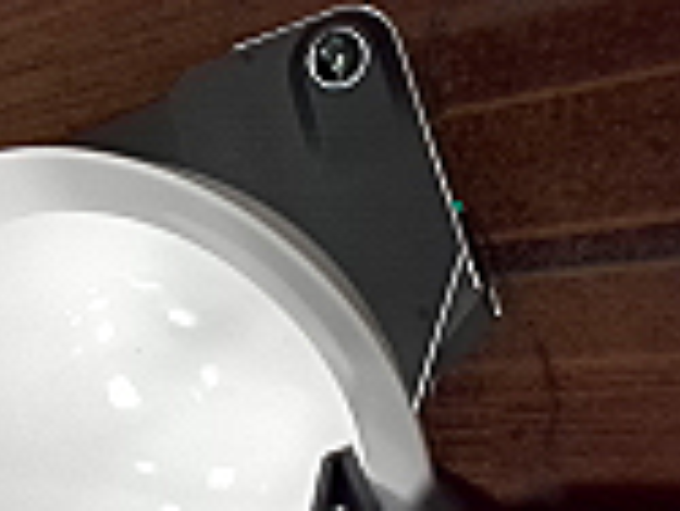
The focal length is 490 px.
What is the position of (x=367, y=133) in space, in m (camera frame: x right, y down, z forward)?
(0.024, -0.109, 0.439)

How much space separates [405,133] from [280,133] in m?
0.116

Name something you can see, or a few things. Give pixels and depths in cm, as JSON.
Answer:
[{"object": "glossy white bowl", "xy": [106, 356], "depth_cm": 15.6}]

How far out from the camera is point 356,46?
443mm

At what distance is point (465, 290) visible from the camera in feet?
1.395

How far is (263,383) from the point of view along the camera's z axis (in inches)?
6.10

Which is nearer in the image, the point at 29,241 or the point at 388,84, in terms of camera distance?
the point at 29,241

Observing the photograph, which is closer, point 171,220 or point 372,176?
point 171,220

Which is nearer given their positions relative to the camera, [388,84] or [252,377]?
[252,377]

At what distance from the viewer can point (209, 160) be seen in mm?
476

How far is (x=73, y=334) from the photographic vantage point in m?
0.155

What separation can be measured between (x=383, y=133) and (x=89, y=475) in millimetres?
355

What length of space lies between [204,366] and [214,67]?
1.333 ft

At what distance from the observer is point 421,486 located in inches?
5.63

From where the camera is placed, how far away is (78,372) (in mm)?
157

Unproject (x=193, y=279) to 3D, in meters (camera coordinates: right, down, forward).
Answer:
(-0.046, 0.008, 0.150)

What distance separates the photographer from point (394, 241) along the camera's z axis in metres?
0.430

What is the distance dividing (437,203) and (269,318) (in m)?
0.302
